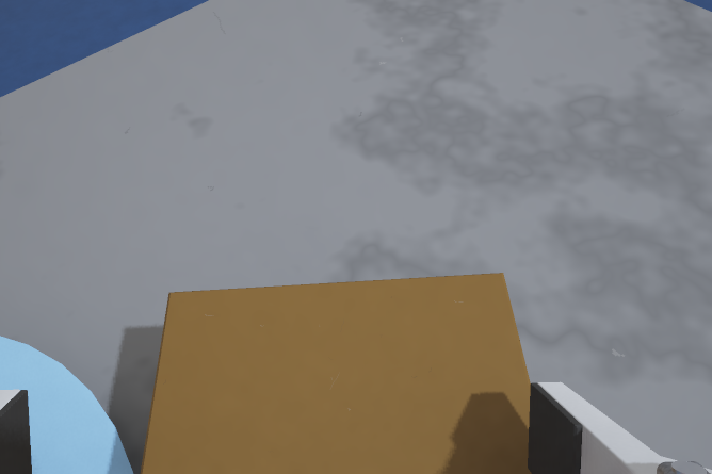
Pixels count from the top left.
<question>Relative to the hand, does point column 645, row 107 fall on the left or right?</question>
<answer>The lateral correction needed for point column 645, row 107 is to the right.</answer>
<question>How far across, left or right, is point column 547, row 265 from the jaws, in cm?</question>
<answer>Measured left/right from the fingertips, point column 547, row 265 sits 9.6 cm to the right.</answer>
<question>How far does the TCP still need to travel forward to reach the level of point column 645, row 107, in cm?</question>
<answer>The approach depth from the fingertips to point column 645, row 107 is about 14.8 cm.</answer>
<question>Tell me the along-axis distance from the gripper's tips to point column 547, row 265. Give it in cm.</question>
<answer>Depth-wise, along the approach, point column 547, row 265 lies in front of the fingers by 9.5 cm.</answer>
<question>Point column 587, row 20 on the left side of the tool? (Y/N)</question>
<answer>N</answer>
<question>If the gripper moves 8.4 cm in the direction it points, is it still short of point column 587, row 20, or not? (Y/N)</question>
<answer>Y</answer>
